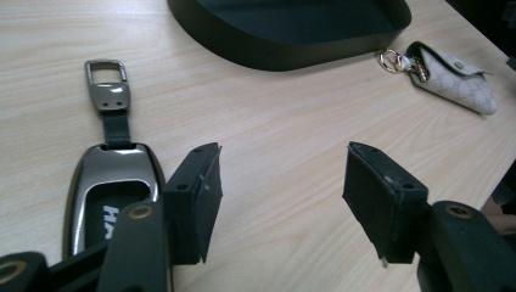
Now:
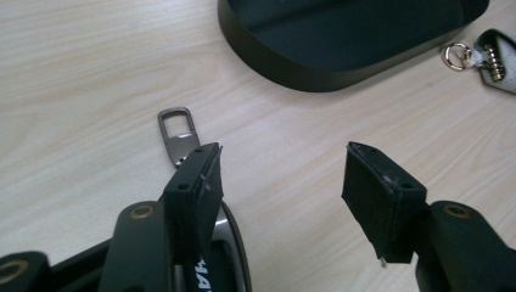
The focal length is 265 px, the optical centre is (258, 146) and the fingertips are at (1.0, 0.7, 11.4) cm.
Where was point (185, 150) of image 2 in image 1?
[112, 98]
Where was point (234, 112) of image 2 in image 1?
[174, 75]
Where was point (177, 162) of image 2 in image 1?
[101, 108]
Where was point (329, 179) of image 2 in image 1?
[272, 146]
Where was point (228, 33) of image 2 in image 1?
[176, 8]
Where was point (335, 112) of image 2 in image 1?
[279, 89]
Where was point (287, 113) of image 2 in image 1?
[231, 83]
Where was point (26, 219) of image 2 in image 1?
out of view
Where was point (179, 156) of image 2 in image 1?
[102, 101]
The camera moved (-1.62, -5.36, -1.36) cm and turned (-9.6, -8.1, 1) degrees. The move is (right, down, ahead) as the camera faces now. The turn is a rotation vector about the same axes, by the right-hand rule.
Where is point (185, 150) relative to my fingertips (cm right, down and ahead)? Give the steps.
Same point in image 1: (112, 98)
Lens distortion: small
With the camera's turn undone = (112, 98) rotated by (9.6, 8.1, -1) degrees = (151, 57)
Parallax in y = 57 - 150 = -93 px
Pixels from centre = 57 - 146 = -89 px
Depth = (focal length · move down - pixels from centre · move ahead) / parallax = (265 · (-5.36) - (-89) · (-1.36)) / (-93) = (-1420.4 - 121.04) / (-93) = -1541.44 / (-93) = 16.6 cm
Right of the camera = (x - centre x) · depth / focal length = (185 - 258) · 16.6 / 265 = -4.6 cm
Down from the camera = (y - centre y) · depth / focal length = (150 - 146) · 16.6 / 265 = 0.3 cm
Offset = (right, down, depth) - fingertips = (-4.6, 0.3, 16.6) - (1.0, 0.7, 11.4) = (-5.6, -0.4, 5.2) cm
Between the fingers? no
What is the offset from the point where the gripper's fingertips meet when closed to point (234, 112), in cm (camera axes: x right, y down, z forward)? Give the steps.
Same point in image 1: (174, 75)
Lens distortion: small
With the camera's turn undone = (174, 75) rotated by (9.6, 8.1, -1) degrees = (208, 29)
Parallax in y = 29 - 112 = -83 px
Pixels from centre = 29 - 146 = -117 px
Depth = (focal length · move down - pixels from centre · move ahead) / parallax = (265 · (-5.36) - (-117) · (-1.36)) / (-83) = (-1420.4 - 159.12) / (-83) = -1579.52 / (-83) = 19.0 cm
Right of the camera = (x - centre x) · depth / focal length = (234 - 258) · 19.0 / 265 = -1.7 cm
Down from the camera = (y - centre y) · depth / focal length = (112 - 146) · 19.0 / 265 = -2.4 cm
Offset = (right, down, depth) - fingertips = (-1.7, -2.4, 19.0) - (1.0, 0.7, 11.4) = (-2.7, -3.1, 7.6) cm
Between the fingers? no
